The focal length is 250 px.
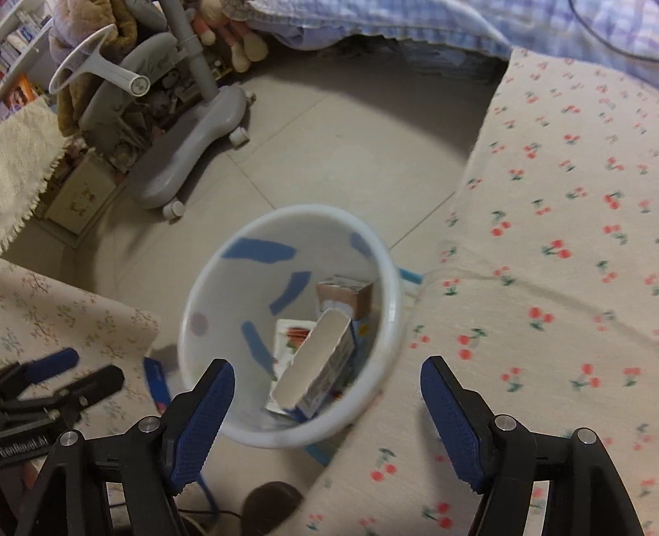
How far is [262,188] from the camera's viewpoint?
2.489 ft

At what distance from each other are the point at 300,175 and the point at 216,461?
70.8 centimetres

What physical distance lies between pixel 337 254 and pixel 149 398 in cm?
49.6

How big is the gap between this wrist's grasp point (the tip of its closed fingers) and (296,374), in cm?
9.3

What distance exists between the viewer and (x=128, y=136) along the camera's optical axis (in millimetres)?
929

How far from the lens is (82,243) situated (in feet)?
3.89

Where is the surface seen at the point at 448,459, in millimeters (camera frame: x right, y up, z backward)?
(57, -89, -111)

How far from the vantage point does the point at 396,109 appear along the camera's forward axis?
707 mm

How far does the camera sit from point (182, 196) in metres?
0.93

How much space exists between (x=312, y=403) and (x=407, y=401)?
9.6cm

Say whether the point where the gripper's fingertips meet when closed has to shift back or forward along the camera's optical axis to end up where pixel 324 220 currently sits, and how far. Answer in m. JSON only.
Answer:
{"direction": "forward", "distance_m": 0.092}

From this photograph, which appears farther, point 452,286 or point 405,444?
point 452,286

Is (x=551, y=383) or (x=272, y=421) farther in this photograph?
(x=272, y=421)

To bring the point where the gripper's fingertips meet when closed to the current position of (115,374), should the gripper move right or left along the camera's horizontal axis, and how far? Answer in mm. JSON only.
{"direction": "left", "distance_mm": 139}

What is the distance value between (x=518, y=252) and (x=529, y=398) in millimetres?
82

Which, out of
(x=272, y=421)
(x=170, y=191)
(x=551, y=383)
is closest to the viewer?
(x=551, y=383)

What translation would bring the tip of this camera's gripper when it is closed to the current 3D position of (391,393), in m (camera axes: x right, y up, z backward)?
(0.031, -0.026, -0.013)

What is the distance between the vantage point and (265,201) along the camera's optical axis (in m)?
0.73

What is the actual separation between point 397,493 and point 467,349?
8.3 centimetres

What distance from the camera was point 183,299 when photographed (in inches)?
27.20

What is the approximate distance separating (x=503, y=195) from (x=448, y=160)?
48.2 cm

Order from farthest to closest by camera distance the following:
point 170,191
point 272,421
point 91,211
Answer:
point 91,211 → point 170,191 → point 272,421

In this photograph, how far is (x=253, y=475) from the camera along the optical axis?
43.6 cm

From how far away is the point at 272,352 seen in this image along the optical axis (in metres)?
0.32

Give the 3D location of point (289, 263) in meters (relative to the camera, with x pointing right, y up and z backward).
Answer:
(-0.042, 0.012, -0.293)

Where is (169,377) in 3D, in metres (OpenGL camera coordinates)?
(-0.394, -0.251, -0.600)

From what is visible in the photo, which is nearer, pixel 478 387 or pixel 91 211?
pixel 478 387
